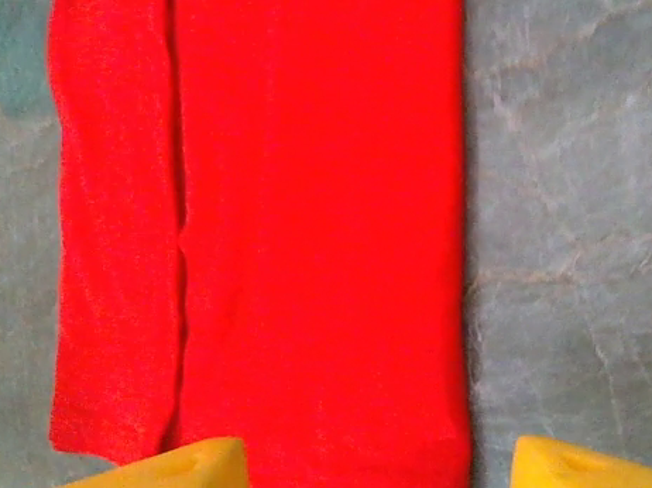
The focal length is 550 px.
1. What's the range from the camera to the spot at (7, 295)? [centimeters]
38 cm.
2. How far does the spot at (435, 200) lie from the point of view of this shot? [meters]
I'd estimate 0.15 m.
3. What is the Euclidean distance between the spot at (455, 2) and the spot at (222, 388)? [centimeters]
About 15 cm, straight-line.
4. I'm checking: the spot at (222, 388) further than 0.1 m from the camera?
Yes.
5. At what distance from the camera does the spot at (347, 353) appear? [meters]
Its depth is about 0.16 m.
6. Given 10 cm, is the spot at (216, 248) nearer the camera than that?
No.
